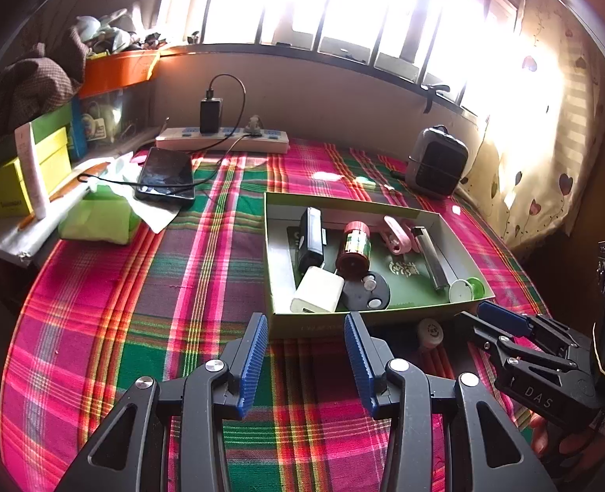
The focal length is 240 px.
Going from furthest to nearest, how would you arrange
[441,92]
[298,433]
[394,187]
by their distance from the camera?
[441,92]
[394,187]
[298,433]

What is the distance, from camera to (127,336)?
0.138 metres

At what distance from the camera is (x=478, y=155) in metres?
0.526

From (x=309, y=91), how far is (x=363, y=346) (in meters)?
0.572

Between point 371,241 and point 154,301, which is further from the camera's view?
point 371,241

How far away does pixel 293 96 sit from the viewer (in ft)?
1.630

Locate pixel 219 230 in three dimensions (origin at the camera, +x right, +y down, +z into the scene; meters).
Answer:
(-0.087, -0.017, 0.242)

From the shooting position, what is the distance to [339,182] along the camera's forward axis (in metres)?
0.385

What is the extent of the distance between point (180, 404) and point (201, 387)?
1.2cm

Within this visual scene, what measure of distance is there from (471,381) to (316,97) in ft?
1.961

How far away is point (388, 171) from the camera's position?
0.495m

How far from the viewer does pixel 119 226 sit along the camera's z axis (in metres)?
0.185

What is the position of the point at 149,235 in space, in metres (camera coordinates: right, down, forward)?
(-0.161, -0.013, 0.218)

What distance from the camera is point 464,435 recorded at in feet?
0.132

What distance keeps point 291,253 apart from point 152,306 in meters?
0.138

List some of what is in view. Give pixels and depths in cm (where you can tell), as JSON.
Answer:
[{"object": "white charger", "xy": [317, 290], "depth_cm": 18.1}, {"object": "black disc", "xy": [366, 294], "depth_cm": 19.3}, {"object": "green box", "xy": [367, 320]}, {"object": "green-and-white spool", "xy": [467, 289], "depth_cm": 20.5}, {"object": "plaid cloth", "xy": [148, 304], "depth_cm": 16.3}, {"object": "small heater", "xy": [436, 167], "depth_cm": 39.9}]

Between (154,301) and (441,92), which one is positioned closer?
(154,301)

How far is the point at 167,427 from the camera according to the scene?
57 millimetres
